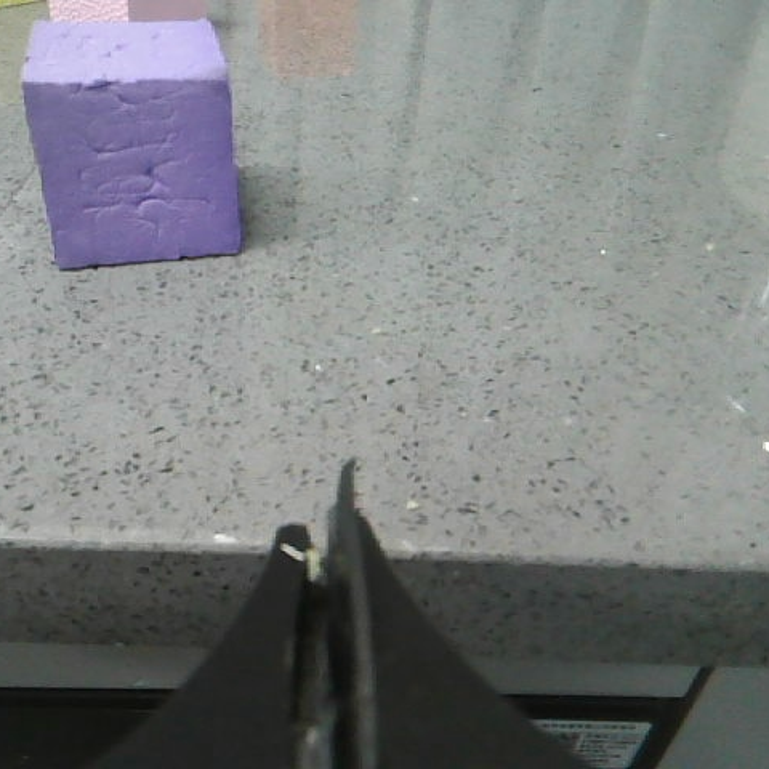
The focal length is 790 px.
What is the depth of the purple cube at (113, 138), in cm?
22.9
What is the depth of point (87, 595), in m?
0.176
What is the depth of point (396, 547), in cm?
16.7
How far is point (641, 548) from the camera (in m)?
0.167
